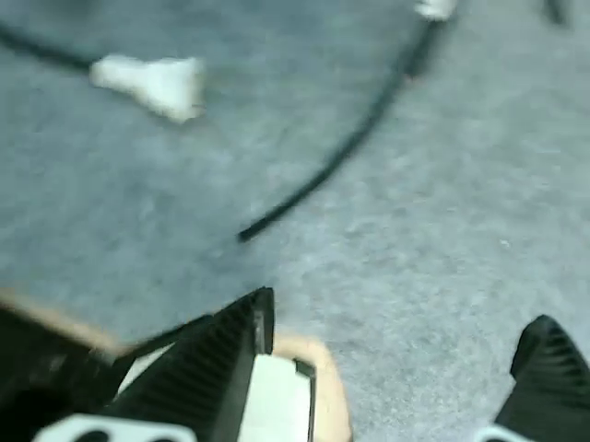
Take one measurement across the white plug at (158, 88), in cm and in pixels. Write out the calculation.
Actual size ≈ 4.2 cm
Edge pixels: (100, 86), (202, 91)
Size in pixels = sqrt((202 - 100)^2 + (91 - 86)^2) = 102 px
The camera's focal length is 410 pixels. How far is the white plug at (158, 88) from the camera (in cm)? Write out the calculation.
Depth = focal length * actual size / size in pixels = 410 * 4.2 / 102 = 16.9 cm
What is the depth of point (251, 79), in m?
0.17
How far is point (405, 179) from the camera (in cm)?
18.9
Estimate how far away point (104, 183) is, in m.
0.19
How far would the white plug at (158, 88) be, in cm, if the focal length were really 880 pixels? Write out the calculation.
Depth = focal length * actual size / size in pixels = 880 * 4.2 / 102 = 36.2 cm
